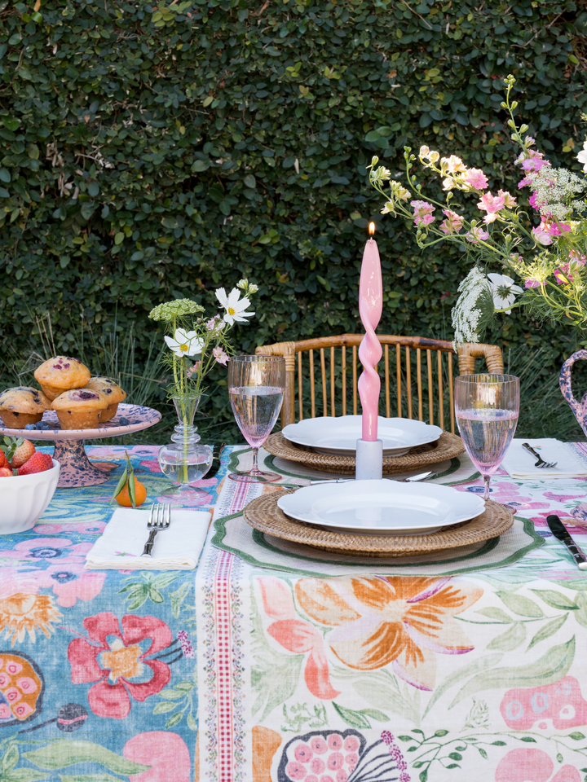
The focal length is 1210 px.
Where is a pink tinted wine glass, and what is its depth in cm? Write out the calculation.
Location: (486, 419)
Endpoints: (486, 498), (487, 375)
Span in the image = sqrt((487 - 486)**2 + (498 - 375)**2) = 123 px
True span ~ 15.9 cm
Depth = focal length * true span / span in the image = 1210 * 15.9 / 123 = 156.4 cm
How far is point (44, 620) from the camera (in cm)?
141.5
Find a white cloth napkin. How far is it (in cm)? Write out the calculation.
Location: (136, 535)
Endpoints: (89, 551), (206, 533)
Span in the image = sqrt((206 - 89)**2 + (551 - 533)**2) = 118 px
True span ~ 14.8 cm
Depth = focal length * true span / span in the image = 1210 * 14.8 / 118 = 151.8 cm
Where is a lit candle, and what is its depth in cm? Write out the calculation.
Location: (370, 338)
Endpoints: (368, 441), (370, 222)
Span in the image = sqrt((370 - 368)**2 + (441 - 222)**2) = 219 px
True span ~ 30.2 cm
Depth = focal length * true span / span in the image = 1210 * 30.2 / 219 = 166.9 cm
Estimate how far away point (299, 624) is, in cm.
140.1
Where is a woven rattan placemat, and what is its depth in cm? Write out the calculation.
Location: (375, 543)
Endpoints: (245, 519), (505, 531)
Span in the image = sqrt((505 - 245)**2 + (531 - 519)**2) = 260 px
True span ~ 31.1 cm
Depth = focal length * true span / span in the image = 1210 * 31.1 / 260 = 144.7 cm
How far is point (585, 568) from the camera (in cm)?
143.4
